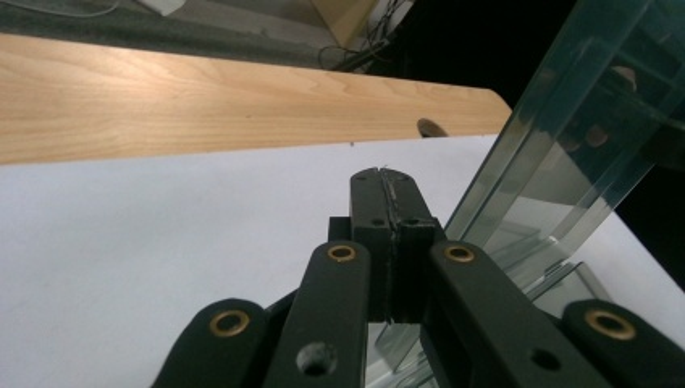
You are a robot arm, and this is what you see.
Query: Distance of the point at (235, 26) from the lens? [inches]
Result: 59.5 in
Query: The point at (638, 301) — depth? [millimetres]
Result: 356 mm
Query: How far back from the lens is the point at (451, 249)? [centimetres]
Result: 7.4 cm
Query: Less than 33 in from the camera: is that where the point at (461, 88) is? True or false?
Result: true
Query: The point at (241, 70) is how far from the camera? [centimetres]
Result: 27.5 cm
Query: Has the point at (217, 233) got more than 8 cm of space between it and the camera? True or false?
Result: true
